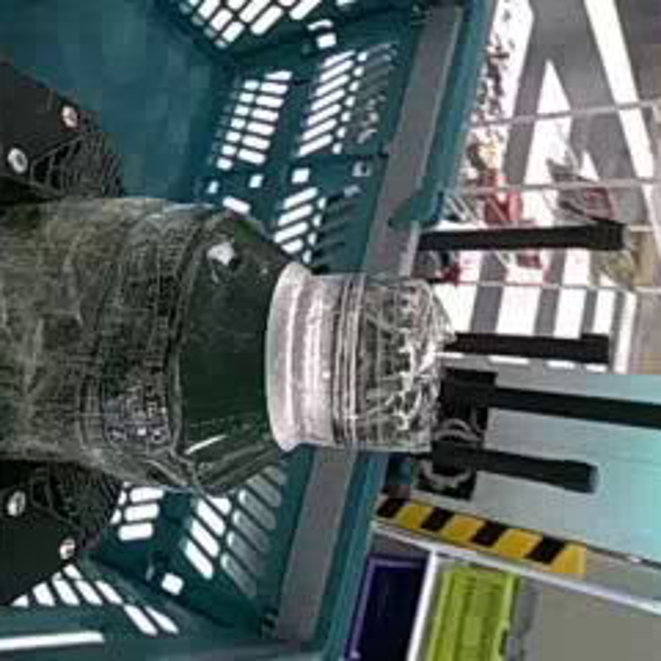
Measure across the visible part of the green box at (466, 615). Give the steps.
True span ≈ 20.6 cm
Edges: (432, 609), (508, 624)
Span in the image = √((508 - 432)² + (624 - 609)²) = 77 px
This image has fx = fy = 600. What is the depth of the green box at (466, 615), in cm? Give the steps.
Depth = focal length · true span / span in the image = 600 · 20.6 / 77 = 160.5 cm
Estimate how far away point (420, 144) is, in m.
0.377
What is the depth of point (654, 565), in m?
1.694
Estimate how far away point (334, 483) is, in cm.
32.9
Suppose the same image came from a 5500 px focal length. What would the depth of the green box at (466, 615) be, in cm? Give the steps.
Depth = focal length · true span / span in the image = 5500 · 20.6 / 77 = 1471.4 cm
